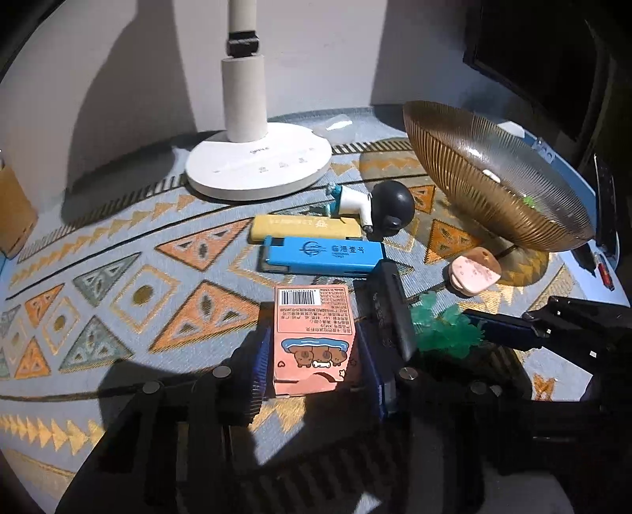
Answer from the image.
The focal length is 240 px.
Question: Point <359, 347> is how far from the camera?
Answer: Approx. 107 mm.

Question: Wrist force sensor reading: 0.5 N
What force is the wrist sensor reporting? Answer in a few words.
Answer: 0.5 N

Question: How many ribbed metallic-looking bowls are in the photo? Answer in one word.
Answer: One

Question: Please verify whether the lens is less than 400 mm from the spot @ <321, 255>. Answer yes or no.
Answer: Yes.

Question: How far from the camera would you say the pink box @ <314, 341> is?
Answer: Approx. 108 mm.

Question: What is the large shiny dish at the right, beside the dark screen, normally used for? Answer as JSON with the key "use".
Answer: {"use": "holding things such as fruit or snacks"}

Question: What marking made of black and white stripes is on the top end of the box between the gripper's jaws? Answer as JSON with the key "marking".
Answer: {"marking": "barcode"}

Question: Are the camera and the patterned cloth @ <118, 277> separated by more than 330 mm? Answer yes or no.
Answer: No.

